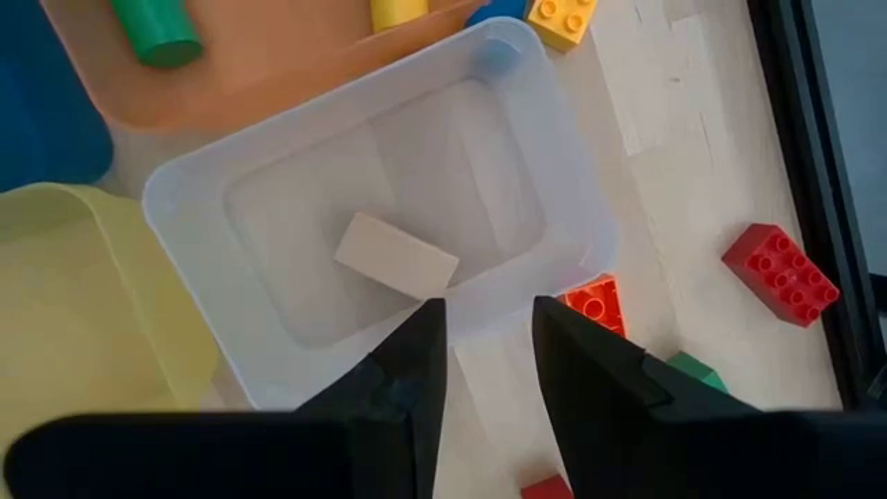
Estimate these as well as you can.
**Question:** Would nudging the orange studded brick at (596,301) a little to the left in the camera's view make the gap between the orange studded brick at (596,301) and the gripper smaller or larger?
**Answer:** smaller

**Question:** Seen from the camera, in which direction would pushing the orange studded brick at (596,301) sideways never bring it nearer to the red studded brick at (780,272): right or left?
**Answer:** left

